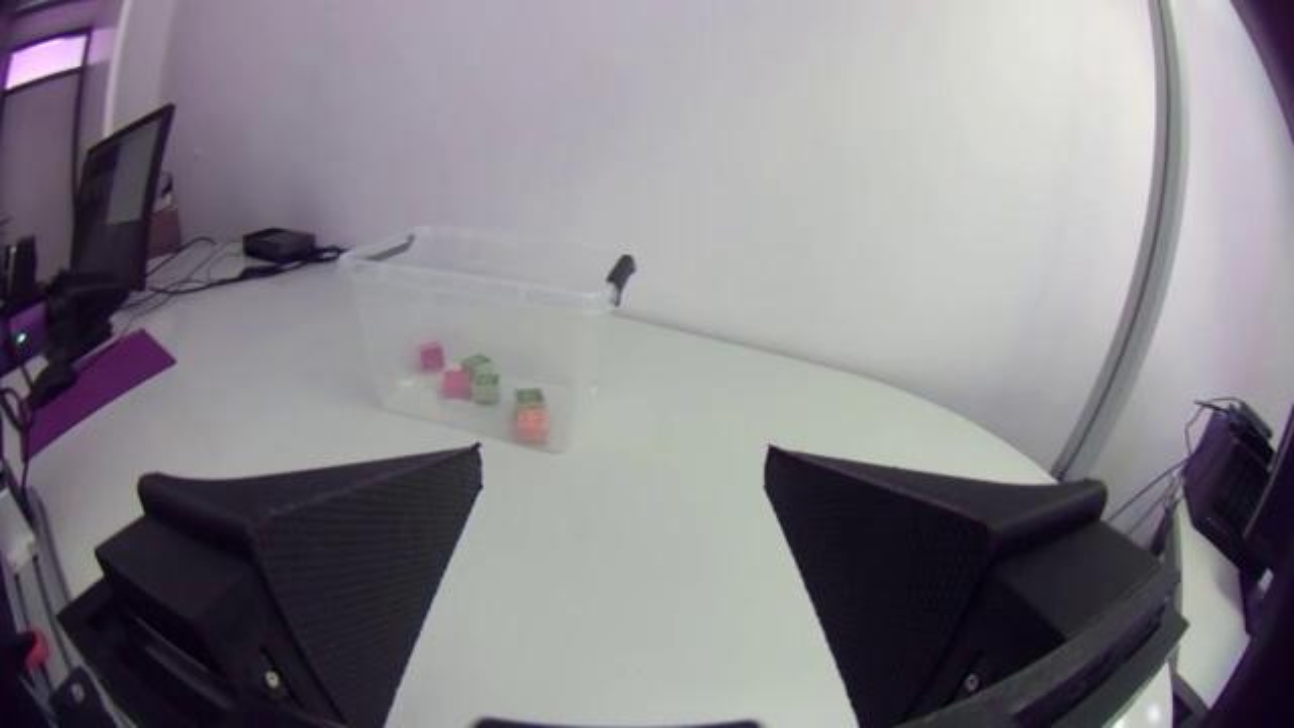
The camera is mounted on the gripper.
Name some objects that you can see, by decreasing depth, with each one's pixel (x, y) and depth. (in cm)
1. small black box: [269, 245]; 87.2 cm
2. orange cube: [530, 425]; 44.8 cm
3. pink cube: [455, 383]; 44.0 cm
4. green cube: [486, 387]; 43.6 cm
5. green cube: [524, 397]; 43.3 cm
6. pink cube: [431, 356]; 43.0 cm
7. clear plastic bin: [427, 300]; 39.8 cm

